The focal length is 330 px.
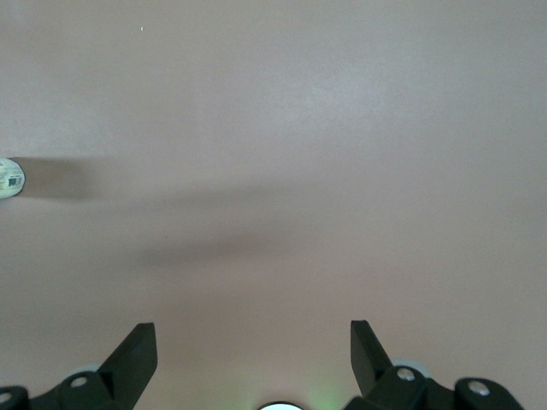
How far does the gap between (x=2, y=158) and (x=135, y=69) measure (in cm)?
29.4

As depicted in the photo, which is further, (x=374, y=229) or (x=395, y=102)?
(x=374, y=229)

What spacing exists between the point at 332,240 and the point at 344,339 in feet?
0.701

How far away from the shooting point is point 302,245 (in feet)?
2.072

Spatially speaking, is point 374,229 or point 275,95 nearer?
point 275,95

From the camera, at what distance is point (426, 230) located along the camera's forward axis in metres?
0.621

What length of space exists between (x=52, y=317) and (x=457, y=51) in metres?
0.917

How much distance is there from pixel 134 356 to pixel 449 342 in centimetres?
71.2

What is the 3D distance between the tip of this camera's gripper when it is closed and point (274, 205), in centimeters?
45.7

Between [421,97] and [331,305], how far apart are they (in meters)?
0.420

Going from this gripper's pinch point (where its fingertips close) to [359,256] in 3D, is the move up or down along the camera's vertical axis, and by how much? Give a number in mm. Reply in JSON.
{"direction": "down", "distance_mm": 37}

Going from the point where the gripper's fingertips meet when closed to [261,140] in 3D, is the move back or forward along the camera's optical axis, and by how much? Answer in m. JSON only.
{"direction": "forward", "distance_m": 0.428}

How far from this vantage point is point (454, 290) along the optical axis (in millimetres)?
645

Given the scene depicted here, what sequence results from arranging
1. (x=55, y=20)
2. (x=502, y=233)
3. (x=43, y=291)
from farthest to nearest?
1. (x=43, y=291)
2. (x=502, y=233)
3. (x=55, y=20)

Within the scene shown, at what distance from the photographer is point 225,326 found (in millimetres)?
670

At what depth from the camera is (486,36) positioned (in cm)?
54.9

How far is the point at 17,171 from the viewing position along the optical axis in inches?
23.51

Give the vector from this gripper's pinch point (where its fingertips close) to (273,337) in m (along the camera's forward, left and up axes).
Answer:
(0.509, -0.006, -0.209)

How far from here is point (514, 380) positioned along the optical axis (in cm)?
68.2

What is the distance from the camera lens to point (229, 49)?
56.1cm

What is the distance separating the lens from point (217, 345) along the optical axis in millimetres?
679

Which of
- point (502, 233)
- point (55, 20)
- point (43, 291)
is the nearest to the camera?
point (55, 20)

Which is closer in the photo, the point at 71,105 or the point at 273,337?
the point at 71,105

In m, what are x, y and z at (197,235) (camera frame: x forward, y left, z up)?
(0.631, 0.150, -0.055)

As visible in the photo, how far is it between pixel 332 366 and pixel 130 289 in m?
0.442

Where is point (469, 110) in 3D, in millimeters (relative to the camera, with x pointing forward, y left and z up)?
(575, -340, 168)

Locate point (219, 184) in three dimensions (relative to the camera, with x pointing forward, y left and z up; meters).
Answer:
(0.610, 0.104, 0.039)
